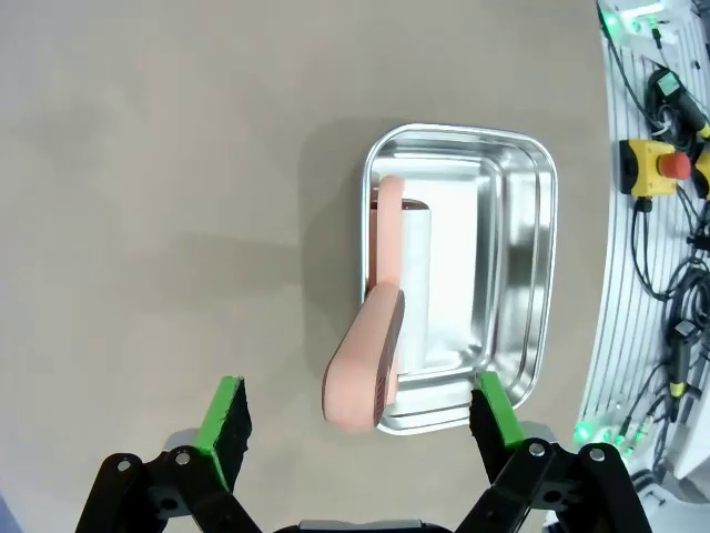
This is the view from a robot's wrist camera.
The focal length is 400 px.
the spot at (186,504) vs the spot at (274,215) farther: the spot at (274,215)
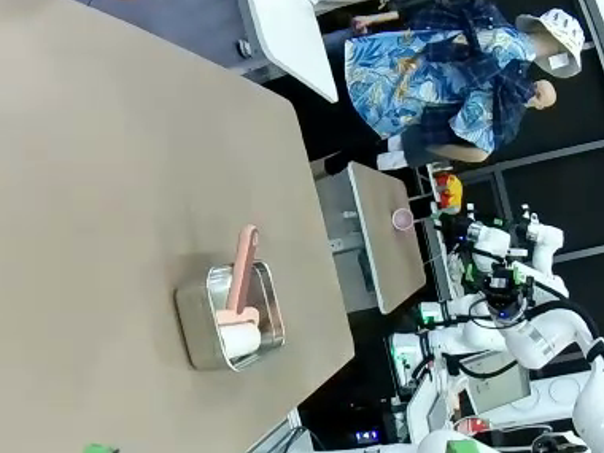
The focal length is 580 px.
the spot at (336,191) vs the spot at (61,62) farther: the spot at (336,191)
